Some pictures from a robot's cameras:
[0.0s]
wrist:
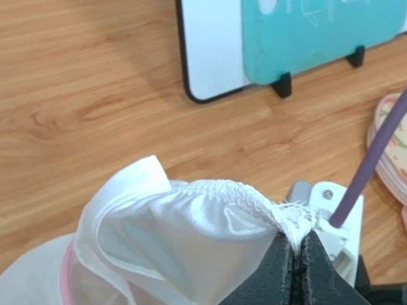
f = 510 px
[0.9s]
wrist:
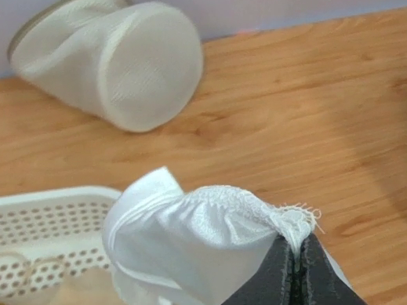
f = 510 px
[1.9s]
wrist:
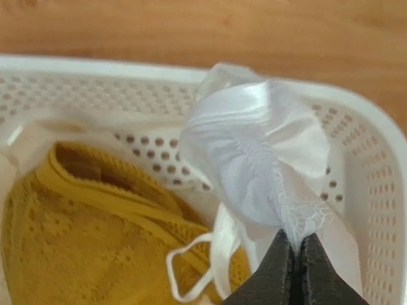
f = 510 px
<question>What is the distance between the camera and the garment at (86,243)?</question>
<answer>Relative to the camera, the garment at (86,243) sits at a depth of 0.348 m.</answer>
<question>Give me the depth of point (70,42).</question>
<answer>The z-distance from the camera to point (70,42) is 0.455 m.</answer>
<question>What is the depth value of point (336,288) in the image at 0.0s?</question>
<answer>Looking through the camera, point (336,288) in the image at 0.0s is about 0.095 m away.</answer>
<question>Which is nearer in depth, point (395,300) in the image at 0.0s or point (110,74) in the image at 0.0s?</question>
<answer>Comparing how far point (395,300) in the image at 0.0s and point (110,74) in the image at 0.0s are from the camera, the nearer is point (395,300) in the image at 0.0s.</answer>
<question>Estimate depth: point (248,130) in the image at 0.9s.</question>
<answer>The range from the camera to point (248,130) in the image at 0.9s is 0.697 m.</answer>
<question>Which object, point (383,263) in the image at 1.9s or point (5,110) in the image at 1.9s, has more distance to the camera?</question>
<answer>Of point (383,263) in the image at 1.9s and point (5,110) in the image at 1.9s, the more remote from the camera is point (5,110) in the image at 1.9s.</answer>
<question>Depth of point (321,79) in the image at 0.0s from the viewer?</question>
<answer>Measured from the camera, point (321,79) in the image at 0.0s is 0.670 m away.</answer>
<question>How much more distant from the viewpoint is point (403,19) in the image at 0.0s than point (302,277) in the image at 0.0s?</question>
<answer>The offset in depth of point (403,19) in the image at 0.0s relative to point (302,277) in the image at 0.0s is 0.610 m.</answer>
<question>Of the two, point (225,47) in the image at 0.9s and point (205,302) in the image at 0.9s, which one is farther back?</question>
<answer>Ranking point (225,47) in the image at 0.9s and point (205,302) in the image at 0.9s by depth, the farther comes out as point (225,47) in the image at 0.9s.</answer>
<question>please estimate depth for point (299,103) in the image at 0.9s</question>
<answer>The distance from the camera to point (299,103) in the image at 0.9s is 0.717 m.</answer>
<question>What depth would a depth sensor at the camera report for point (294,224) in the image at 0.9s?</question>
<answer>The image puts point (294,224) in the image at 0.9s at a depth of 0.135 m.</answer>
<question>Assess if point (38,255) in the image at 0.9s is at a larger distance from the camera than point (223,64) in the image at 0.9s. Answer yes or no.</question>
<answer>no</answer>
